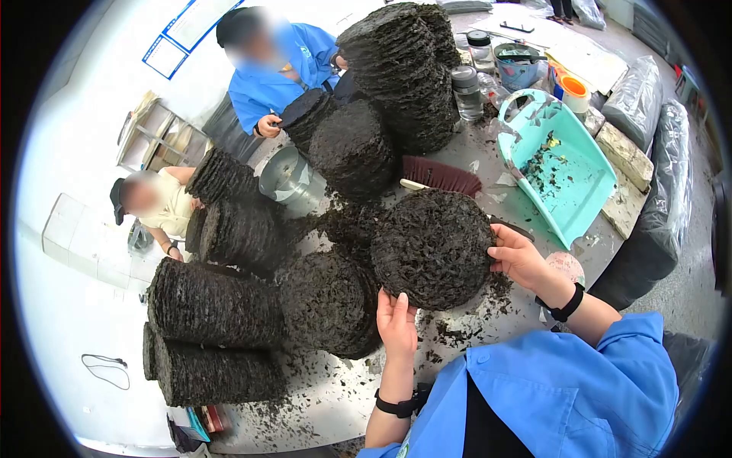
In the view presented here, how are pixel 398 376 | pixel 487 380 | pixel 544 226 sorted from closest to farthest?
pixel 487 380 → pixel 398 376 → pixel 544 226

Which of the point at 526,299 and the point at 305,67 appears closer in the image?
the point at 526,299

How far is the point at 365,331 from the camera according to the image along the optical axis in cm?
43.2

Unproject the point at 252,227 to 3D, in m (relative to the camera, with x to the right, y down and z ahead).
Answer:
(-0.382, -0.029, 0.671)

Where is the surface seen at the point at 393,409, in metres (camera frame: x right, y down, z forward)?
(0.034, 0.296, 0.325)

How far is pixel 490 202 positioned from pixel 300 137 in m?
0.625

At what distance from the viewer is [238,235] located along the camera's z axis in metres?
0.615

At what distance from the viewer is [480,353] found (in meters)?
0.310

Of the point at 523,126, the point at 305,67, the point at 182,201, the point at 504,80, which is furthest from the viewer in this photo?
the point at 182,201

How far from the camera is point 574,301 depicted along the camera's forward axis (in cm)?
26.1

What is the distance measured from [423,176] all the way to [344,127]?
0.755 ft

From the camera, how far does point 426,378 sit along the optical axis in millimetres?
443

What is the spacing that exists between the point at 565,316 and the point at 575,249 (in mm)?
199

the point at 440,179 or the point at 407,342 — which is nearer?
the point at 407,342

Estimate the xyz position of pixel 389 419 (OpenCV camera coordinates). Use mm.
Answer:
(26, 317, 319)

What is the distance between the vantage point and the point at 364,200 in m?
0.655

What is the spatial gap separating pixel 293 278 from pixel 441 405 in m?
0.384

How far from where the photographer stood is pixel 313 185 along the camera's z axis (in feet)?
2.644

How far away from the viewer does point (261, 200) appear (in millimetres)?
834

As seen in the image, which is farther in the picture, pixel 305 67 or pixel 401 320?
pixel 305 67

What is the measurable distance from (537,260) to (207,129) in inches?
130.38

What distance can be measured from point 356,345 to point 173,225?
47.52 inches

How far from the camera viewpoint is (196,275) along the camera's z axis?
0.438 m
